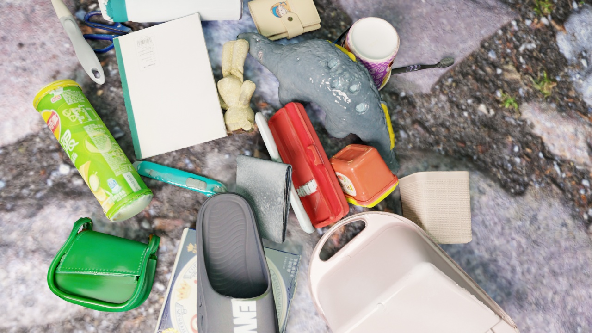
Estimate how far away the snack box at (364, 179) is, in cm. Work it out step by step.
Edges: (342, 148), (381, 200)
True size: about 10.2 cm
Apparent size = sqrt((381 - 342)^2 + (200 - 148)^2) = 65 px
Focal length: about 420 px
Distance from the camera = focal length * true size / apparent size = 420 * 10.2 / 65 = 65.9 cm
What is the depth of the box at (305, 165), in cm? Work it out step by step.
Edges: (278, 109), (329, 224)
True size: about 19.5 cm
Apparent size = sqrt((329 - 278)^2 + (224 - 109)^2) = 126 px
Distance from the camera = focal length * true size / apparent size = 420 * 19.5 / 126 = 65.0 cm
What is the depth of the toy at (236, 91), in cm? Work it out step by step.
Edges: (228, 41), (243, 130)
True size: about 14.7 cm
Apparent size = sqrt((243 - 228)^2 + (130 - 41)^2) = 90 px
Distance from the camera = focal length * true size / apparent size = 420 * 14.7 / 90 = 68.6 cm
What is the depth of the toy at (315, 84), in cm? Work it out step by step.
Edges: (238, 35), (393, 135)
True size: about 29.8 cm
Apparent size = sqrt((393 - 238)^2 + (135 - 35)^2) = 184 px
Distance from the camera = focal length * true size / apparent size = 420 * 29.8 / 184 = 68.0 cm
